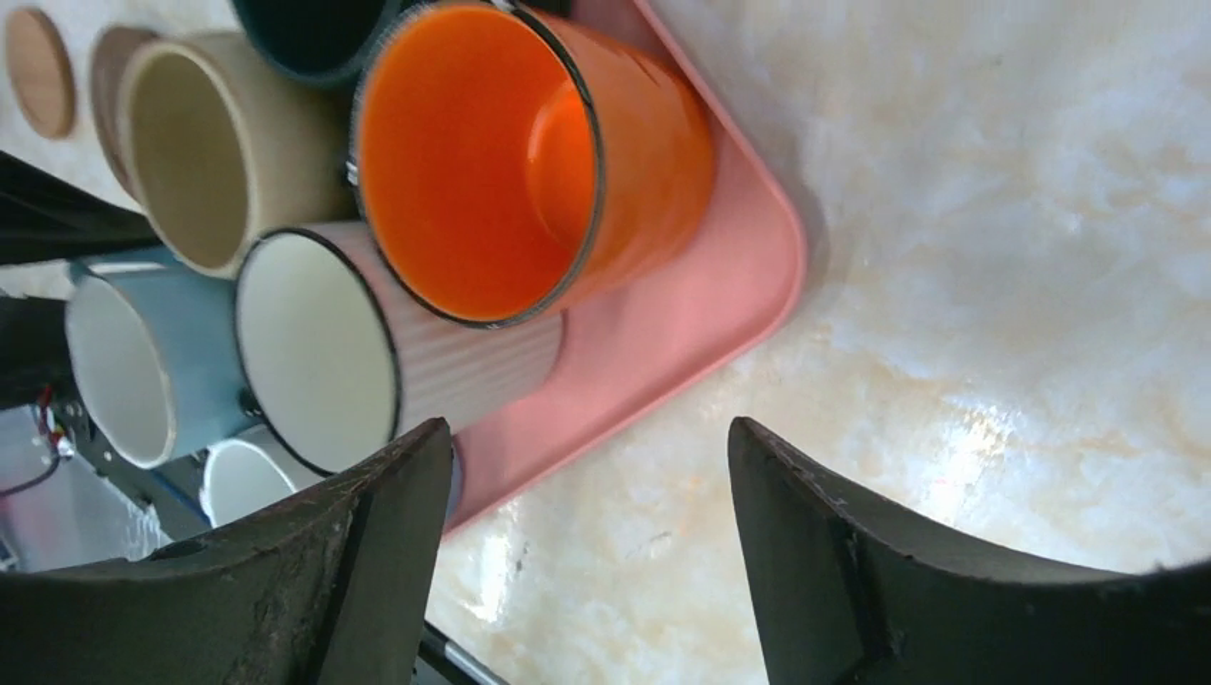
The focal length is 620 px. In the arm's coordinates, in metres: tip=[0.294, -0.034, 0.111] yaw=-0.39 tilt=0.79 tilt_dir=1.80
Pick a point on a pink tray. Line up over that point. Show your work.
Pink tray: at (670, 327)
Where the gripper would land: (725, 345)
Gap right in the picture: about -0.023 m
Gap up in the picture: about 0.004 m
Picture right, in the arm's axes = (cos(yaw), sin(yaw)) = (cos(-0.39), sin(-0.39)) = (0.925, -0.380)
Picture up, in the arm's axes = (-sin(yaw), cos(yaw)) = (0.380, 0.925)
Move = gap right * picture right + gap up * picture up = -0.023 * (0.925, -0.380) + 0.004 * (0.380, 0.925) = (-0.020, 0.012) m
Target = tip + move = (0.294, -0.034) + (-0.020, 0.012) = (0.274, -0.022) m
Length of the move = sqrt((-0.020)^2 + 0.012^2) = 0.023 m
Lined up already (within 0.02 m)? 0.023 >= 0.02, so no
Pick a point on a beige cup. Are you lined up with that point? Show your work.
Beige cup: at (199, 149)
Where the gripper would land: (725, 345)
Gap right in the picture: about -0.207 m
Gap up in the picture: about 0.073 m
Picture right, in the arm's axes = (cos(yaw), sin(yaw)) = (cos(-0.39), sin(-0.39)) = (0.925, -0.380)
Picture up, in the arm's axes = (-sin(yaw), cos(yaw)) = (0.380, 0.925)
Move = gap right * picture right + gap up * picture up = -0.207 * (0.925, -0.380) + 0.073 * (0.380, 0.925) = (-0.164, 0.146) m
Target = tip + move = (0.294, -0.034) + (-0.164, 0.146) = (0.130, 0.112) m
Length of the move = sqrt((-0.164)^2 + 0.146^2) = 0.220 m
Lined up (within 0.02 m)? 0.220 >= 0.02, so no
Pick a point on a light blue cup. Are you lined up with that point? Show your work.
Light blue cup: at (157, 371)
Where the gripper would land: (725, 345)
Gap right in the picture: about -0.191 m
Gap up in the picture: about -0.012 m
Picture right, in the arm's axes = (cos(yaw), sin(yaw)) = (cos(-0.39), sin(-0.39)) = (0.925, -0.380)
Picture up, in the arm's axes = (-sin(yaw), cos(yaw)) = (0.380, 0.925)
Move = gap right * picture right + gap up * picture up = -0.191 * (0.925, -0.380) + (-0.012) * (0.380, 0.925) = (-0.181, 0.061) m
Target = tip + move = (0.294, -0.034) + (-0.181, 0.061) = (0.113, 0.027) m
Length of the move = sqrt((-0.181)^2 + 0.061^2) = 0.191 m
Lined up (within 0.02 m)? 0.191 >= 0.02, so no
